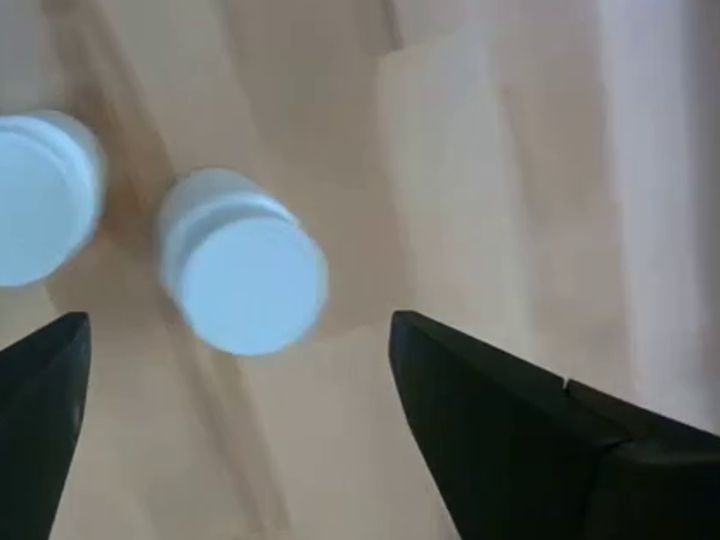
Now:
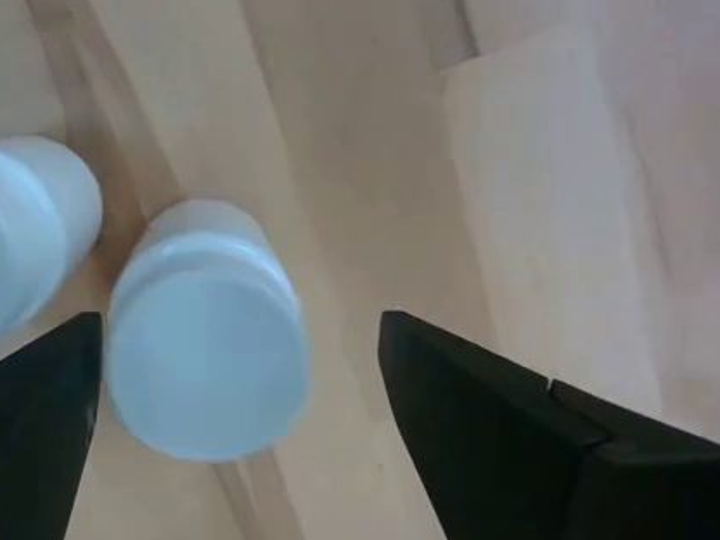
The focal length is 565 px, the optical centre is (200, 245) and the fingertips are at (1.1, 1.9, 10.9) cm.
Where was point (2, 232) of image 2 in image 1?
[69, 189]
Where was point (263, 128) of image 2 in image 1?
[236, 105]
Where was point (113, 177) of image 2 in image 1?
[114, 145]
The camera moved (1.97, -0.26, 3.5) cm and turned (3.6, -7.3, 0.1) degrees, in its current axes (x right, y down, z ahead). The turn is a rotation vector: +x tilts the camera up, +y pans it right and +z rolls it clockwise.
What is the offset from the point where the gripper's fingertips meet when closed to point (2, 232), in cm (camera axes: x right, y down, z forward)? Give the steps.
In image 1: (69, 189)
Lens distortion: small
With the camera's turn undone = (69, 189) rotated by (-3.6, 7.3, -0.1) degrees = (143, 226)
Parallax in x = 143 - 2 = 141 px
Pixels from centre = 143 - 200 = -57 px
Depth = (focal length * move right - pixels from centre * move ahead) / parallax = (565 * 1.97 - (-57) * 3.5) / 141 = (1113.05 - (-199.5)) / 141 = 1312.55 / 141 = 9.3 cm
Right of the camera = (x - centre x) * depth / focal length = (2 - 200) * 9.3 / 565 = -3.3 cm
Down from the camera = (y - centre y) * depth / focal length = (232 - 245) * 9.3 / 565 = -0.2 cm
Offset = (right, down, depth) - fingertips = (-3.3, -0.2, 9.3) - (1.1, 1.9, 10.9) = (-4.4, -2.1, -1.6) cm
Would the fingertips close on that exact spot? no
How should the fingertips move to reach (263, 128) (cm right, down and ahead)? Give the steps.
In image 1: (236, 105)
Lens distortion: small
With the camera's turn undone = (236, 105) rotated by (-3.6, 7.3, -0.1) degrees = (308, 140)
Parallax in x = 308 - 263 = 45 px
Pixels from centre = 308 - 200 = 108 px
Depth = (focal length * move right - pixels from centre * move ahead) / parallax = (565 * 1.97 - 108 * 3.5) / 45 = (1113.05 - 378) / 45 = 735.05 / 45 = 16.3 cm
Right of the camera = (x - centre x) * depth / focal length = (263 - 200) * 16.3 / 565 = 1.8 cm
Down from the camera = (y - centre y) * depth / focal length = (128 - 245) * 16.3 / 565 = -3.4 cm
Offset = (right, down, depth) - fingertips = (1.8, -3.4, 16.3) - (1.1, 1.9, 10.9) = (0.7, -5.3, 5.4) cm
Would the fingertips close on that exact spot? no
